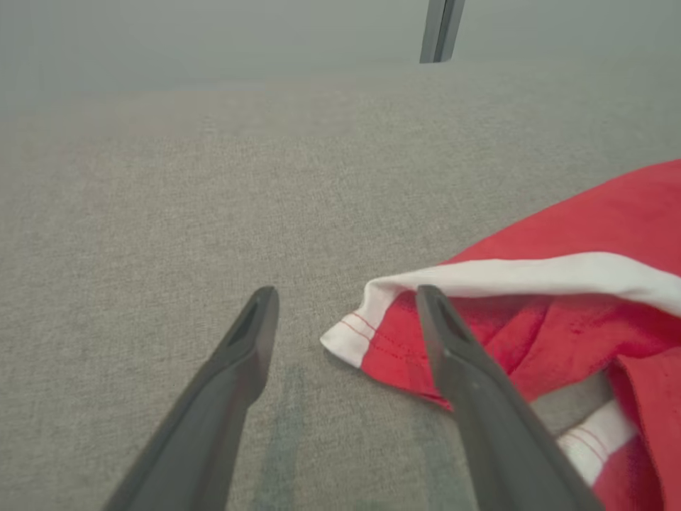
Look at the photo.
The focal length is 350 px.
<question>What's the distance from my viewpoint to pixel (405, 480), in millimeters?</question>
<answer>Looks like 119mm.</answer>
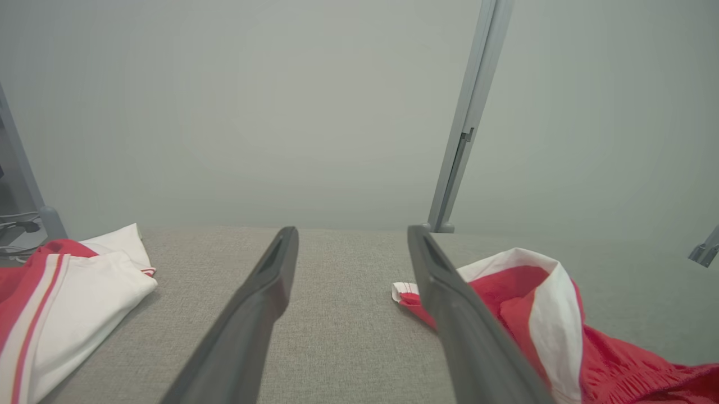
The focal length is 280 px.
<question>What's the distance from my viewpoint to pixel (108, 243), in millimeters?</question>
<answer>Looks like 312mm.</answer>
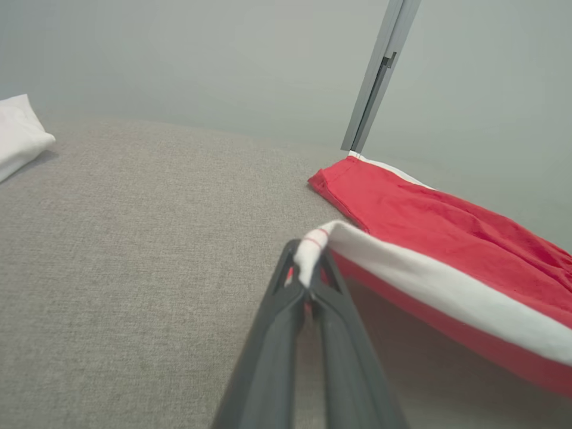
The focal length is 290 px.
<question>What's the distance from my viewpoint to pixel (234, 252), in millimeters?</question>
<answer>Looks like 239mm.</answer>
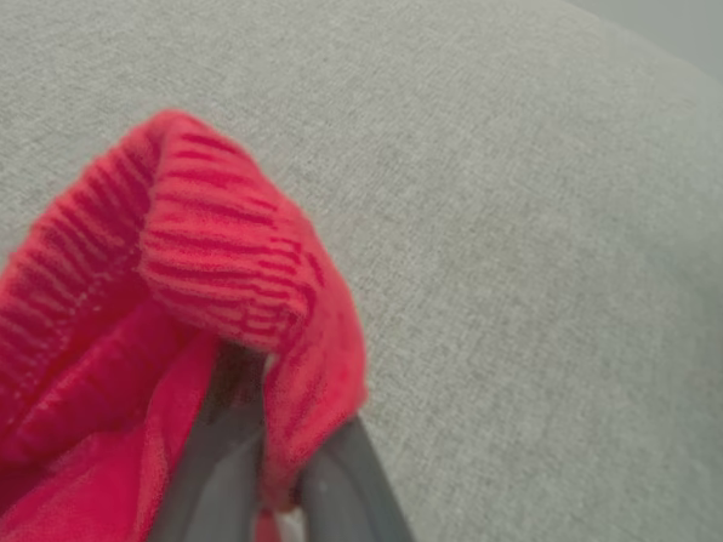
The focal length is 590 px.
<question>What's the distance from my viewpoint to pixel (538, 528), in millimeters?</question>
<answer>Looks like 145mm.</answer>
